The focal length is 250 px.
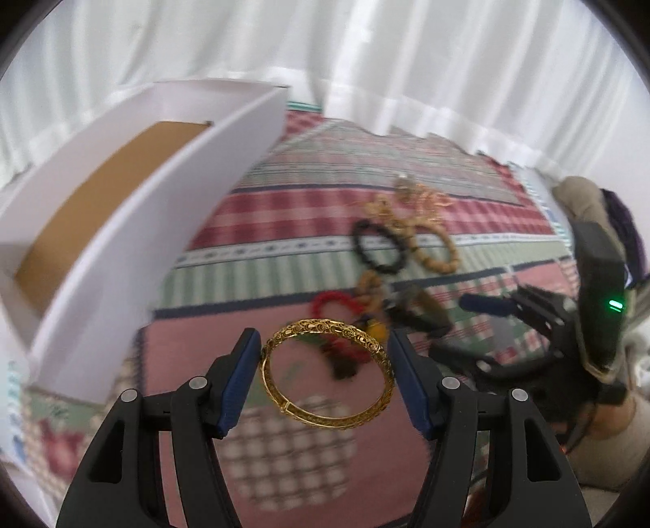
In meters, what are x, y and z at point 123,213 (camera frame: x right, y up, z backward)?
(-0.149, 0.041, -0.140)

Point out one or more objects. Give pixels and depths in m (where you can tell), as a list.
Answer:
- white box [134,228]: 0.152 m
- patterned cloth [284,459]: 0.156 m
- gold filigree bangle [327,374]

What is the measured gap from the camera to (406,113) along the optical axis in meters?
0.49

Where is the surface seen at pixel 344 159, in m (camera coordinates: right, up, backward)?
(0.036, 0.185, -0.394)

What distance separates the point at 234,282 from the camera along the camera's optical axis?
237mm

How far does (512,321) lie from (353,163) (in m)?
0.35

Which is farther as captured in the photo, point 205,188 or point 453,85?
point 453,85

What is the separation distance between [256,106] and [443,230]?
0.995ft

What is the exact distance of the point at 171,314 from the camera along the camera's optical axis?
206 mm

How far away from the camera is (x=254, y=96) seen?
34.1cm

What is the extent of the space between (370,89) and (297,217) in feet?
1.15

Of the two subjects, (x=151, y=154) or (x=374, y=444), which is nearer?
(x=374, y=444)

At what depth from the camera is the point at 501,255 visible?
0.34 m

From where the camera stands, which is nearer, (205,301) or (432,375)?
(432,375)

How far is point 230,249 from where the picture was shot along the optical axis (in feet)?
0.84

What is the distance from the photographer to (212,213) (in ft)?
0.92

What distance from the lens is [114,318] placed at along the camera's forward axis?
0.15m

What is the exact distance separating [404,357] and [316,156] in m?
0.37
